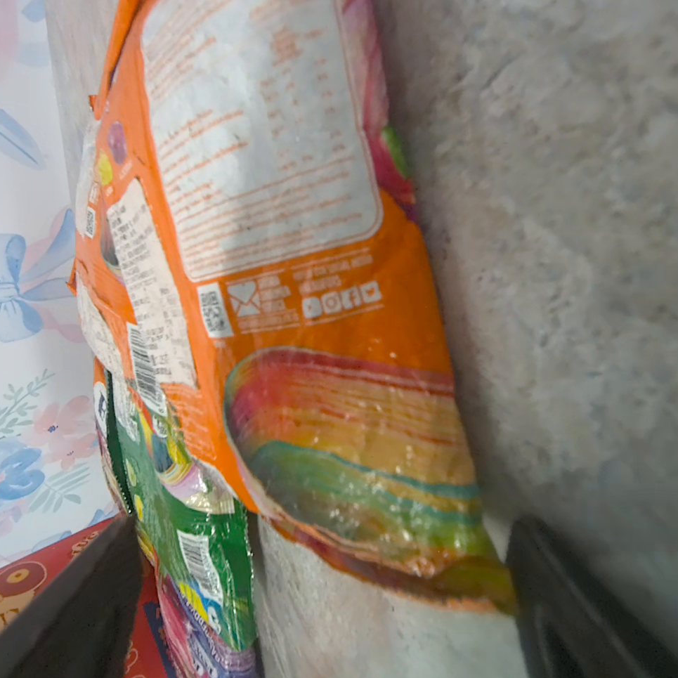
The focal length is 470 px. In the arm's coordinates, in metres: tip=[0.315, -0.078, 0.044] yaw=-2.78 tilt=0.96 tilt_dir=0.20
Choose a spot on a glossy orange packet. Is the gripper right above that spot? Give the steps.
Glossy orange packet: at (257, 297)
Where the gripper would land: (355, 523)
Error right in the picture ~ -0.025 m
Error up in the picture ~ 0.042 m
Picture right, in the arm's axes = (cos(yaw), sin(yaw)) = (cos(-2.78), sin(-2.78)) = (-0.935, -0.354)
Picture up, in the arm's axes = (-sin(yaw), cos(yaw)) = (0.354, -0.935)
Move = error right * picture right + error up * picture up = -0.025 * (-0.935, -0.354) + 0.042 * (0.354, -0.935) = (0.038, -0.030) m
Goal = tip + move = (0.315, -0.078) + (0.038, -0.030) = (0.353, -0.108) m
Length of the move = sqrt(0.038**2 + (-0.030)**2) = 0.048 m
Lined up (within 0.02 m)? 0.048 >= 0.02, so no
